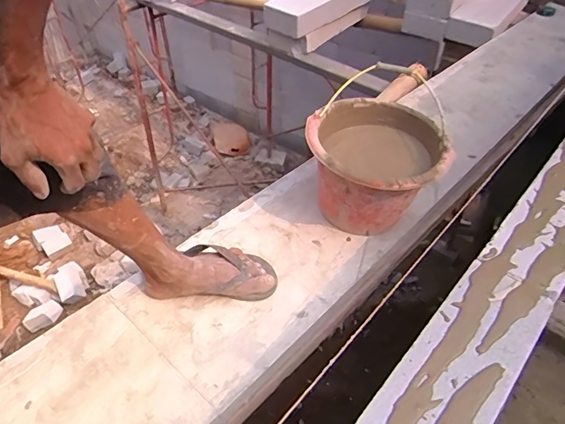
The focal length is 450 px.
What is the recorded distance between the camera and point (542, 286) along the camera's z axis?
1.802 ft

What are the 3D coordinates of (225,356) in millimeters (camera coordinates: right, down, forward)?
(-92, 232, 716)

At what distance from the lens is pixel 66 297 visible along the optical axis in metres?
2.567

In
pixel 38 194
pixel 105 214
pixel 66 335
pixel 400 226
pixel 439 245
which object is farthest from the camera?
pixel 439 245

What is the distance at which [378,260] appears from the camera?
87.0 centimetres

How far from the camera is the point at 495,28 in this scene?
5.258ft

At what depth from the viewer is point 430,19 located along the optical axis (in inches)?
66.03

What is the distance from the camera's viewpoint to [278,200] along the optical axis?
3.259ft

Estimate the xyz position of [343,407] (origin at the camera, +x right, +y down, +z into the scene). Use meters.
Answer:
(0.288, 0.928, 2.133)

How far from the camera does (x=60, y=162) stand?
1.428ft

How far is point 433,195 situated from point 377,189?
317 mm

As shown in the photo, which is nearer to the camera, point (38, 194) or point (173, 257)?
point (38, 194)

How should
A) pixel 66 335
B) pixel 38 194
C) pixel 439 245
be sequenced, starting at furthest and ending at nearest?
pixel 439 245 → pixel 66 335 → pixel 38 194

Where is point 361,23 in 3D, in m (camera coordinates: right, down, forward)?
(0.374, -0.891, 2.127)

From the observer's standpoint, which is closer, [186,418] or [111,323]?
[186,418]

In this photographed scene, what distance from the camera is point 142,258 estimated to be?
0.701 metres

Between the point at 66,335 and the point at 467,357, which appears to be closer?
the point at 467,357

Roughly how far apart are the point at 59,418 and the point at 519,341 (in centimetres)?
60.8

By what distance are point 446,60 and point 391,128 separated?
122.1 cm

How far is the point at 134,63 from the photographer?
2.629 meters

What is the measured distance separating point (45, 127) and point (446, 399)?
478 mm

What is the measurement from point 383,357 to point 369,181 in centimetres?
184.0

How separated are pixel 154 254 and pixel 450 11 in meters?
1.587
